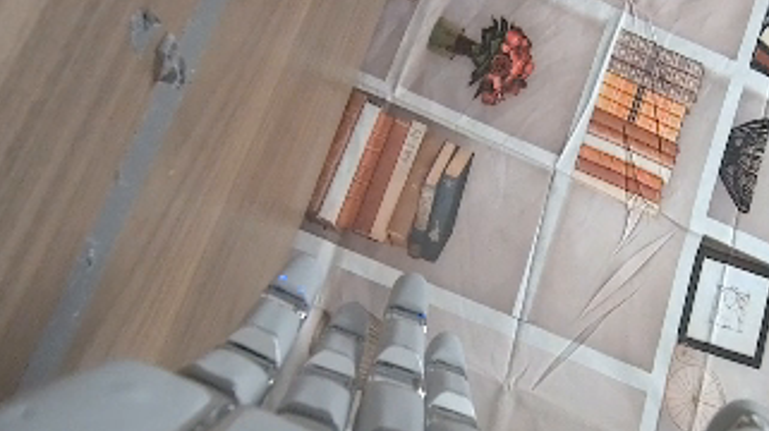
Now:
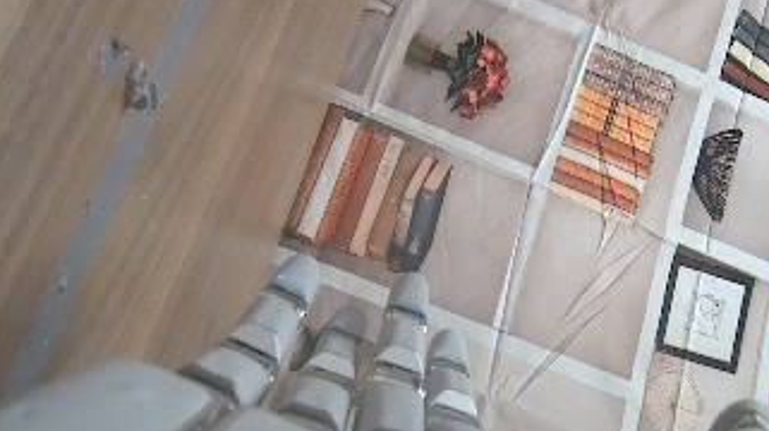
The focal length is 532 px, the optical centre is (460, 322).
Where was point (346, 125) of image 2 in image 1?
[368, 110]
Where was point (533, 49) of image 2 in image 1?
[558, 34]
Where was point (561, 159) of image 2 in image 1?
[585, 147]
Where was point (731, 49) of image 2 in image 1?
[763, 36]
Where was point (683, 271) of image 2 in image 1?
[709, 263]
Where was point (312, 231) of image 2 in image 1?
[333, 215]
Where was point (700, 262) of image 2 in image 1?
[726, 254]
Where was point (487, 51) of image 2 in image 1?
[511, 36]
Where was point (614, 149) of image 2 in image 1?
[639, 137]
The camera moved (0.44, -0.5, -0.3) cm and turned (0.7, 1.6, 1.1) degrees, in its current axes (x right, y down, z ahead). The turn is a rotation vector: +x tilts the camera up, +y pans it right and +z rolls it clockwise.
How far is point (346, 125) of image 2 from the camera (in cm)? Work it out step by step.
In image 1: (368, 110)
Lens distortion: small, but non-square pixels can throw off triangulation
Depth ≈ 55.3 cm
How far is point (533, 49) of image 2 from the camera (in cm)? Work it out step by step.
In image 1: (558, 34)
Lens distortion: small, but non-square pixels can throw off triangulation
Depth ≈ 60.5 cm
